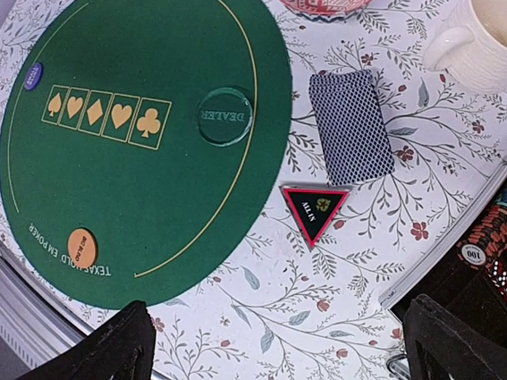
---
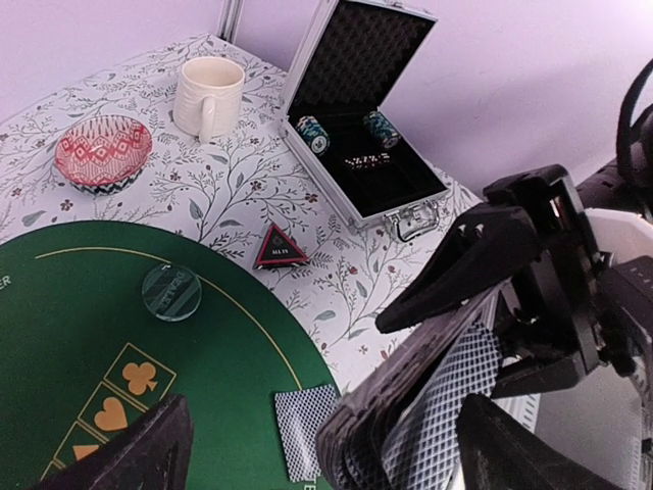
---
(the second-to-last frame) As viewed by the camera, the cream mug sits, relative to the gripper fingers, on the right.
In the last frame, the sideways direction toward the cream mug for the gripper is left.
